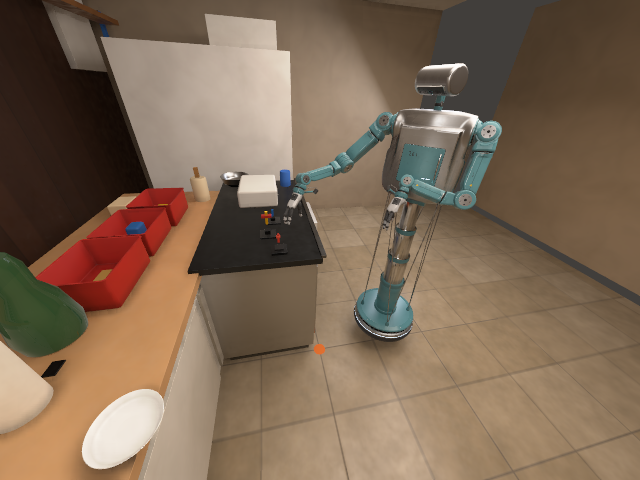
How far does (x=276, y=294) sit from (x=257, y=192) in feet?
2.63

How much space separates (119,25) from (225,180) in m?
2.11

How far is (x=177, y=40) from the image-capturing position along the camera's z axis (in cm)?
258.9

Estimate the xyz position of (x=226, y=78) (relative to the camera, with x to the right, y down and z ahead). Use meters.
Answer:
(-0.820, -1.417, 2.063)

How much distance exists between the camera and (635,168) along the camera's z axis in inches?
97.52

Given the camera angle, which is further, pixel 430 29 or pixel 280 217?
pixel 430 29

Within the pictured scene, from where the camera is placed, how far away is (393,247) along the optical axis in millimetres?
1450

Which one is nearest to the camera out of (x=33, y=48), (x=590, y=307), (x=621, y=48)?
(x=33, y=48)

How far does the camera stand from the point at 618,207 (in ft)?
8.60

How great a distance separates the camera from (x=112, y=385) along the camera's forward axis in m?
0.75

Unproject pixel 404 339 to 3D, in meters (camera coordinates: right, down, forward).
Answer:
(0.704, 0.829, 1.959)

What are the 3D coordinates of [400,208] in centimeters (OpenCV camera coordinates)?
(143.7, -56.2, 419.7)

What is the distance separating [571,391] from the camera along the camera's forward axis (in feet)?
5.44

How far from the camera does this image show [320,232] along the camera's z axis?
3380 mm

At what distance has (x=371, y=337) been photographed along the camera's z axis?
196.3cm

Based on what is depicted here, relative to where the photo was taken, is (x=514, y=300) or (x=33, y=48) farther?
(x=514, y=300)

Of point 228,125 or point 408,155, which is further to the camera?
point 228,125

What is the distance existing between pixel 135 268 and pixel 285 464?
1299 mm

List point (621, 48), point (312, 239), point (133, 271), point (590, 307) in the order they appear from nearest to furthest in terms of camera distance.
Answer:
point (133, 271) < point (312, 239) < point (590, 307) < point (621, 48)

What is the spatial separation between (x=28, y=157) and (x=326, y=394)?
105.31 inches

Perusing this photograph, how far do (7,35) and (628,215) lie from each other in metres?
5.67

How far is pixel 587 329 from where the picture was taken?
211.8cm

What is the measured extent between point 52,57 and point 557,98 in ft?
17.89
